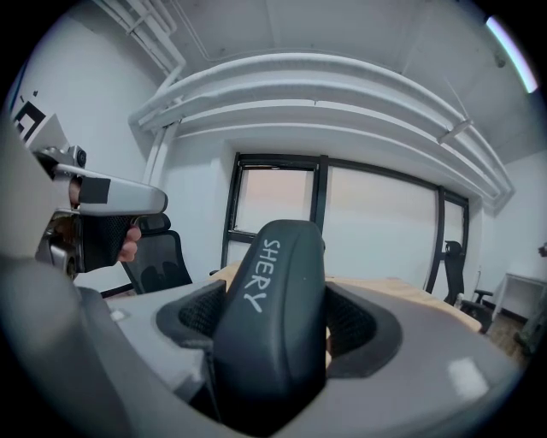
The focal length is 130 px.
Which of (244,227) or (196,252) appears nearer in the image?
(196,252)

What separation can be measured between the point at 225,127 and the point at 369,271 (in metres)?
2.10

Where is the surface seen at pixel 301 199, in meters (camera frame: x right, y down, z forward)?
(0.264, -0.187, 1.295)

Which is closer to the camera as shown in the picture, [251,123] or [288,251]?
[288,251]

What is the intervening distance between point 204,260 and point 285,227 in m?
1.24

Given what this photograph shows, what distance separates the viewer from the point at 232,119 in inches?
41.95

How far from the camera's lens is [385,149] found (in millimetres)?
869

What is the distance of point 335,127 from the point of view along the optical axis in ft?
3.08

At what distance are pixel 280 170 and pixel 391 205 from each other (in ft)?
4.22

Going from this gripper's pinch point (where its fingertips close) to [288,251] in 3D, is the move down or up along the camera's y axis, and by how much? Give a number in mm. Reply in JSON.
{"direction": "up", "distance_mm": 27}

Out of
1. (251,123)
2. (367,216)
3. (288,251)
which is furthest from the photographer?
(367,216)

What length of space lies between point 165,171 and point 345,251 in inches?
86.44

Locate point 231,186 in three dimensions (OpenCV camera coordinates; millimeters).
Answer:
(-469, -339, 1310)

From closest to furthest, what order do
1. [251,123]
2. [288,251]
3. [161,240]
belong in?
[288,251] < [161,240] < [251,123]

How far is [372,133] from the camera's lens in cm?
88.8

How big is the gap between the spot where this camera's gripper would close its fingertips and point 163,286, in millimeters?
987

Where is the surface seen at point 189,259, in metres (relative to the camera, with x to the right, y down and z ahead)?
(-0.856, 0.414, 1.115)

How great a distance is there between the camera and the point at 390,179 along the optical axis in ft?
3.74

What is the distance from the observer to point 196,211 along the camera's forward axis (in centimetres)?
111.3

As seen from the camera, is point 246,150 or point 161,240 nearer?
point 161,240

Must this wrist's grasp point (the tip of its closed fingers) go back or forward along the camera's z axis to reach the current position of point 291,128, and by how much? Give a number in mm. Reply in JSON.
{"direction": "forward", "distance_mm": 886}

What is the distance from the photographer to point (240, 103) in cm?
80.0

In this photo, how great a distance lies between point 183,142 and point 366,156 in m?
1.97

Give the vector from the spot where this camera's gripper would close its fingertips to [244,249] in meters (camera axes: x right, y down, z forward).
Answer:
(-0.321, 0.283, 1.239)

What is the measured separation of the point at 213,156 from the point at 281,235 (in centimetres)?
129.9

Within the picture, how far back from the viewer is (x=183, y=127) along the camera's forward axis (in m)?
1.15

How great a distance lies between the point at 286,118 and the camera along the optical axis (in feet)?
3.27
